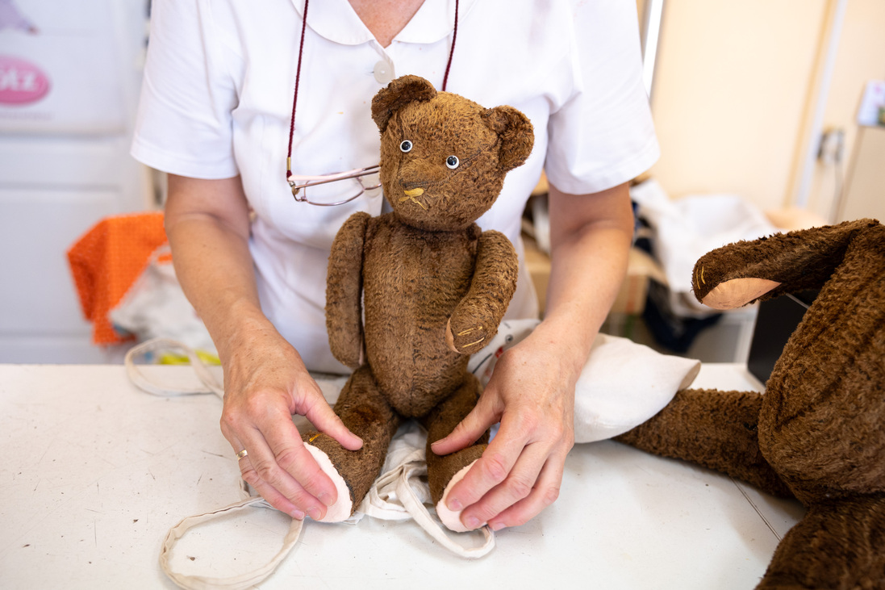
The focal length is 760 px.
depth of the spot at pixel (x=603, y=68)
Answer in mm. 793mm.
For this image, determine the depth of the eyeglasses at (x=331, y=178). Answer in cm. 71.1cm.
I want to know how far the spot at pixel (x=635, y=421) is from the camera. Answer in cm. 74.4cm.
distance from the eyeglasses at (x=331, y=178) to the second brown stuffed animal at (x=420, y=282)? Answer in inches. 5.3in.
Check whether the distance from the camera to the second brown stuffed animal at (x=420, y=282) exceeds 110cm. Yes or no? No.
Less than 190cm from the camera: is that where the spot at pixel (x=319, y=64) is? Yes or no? Yes.
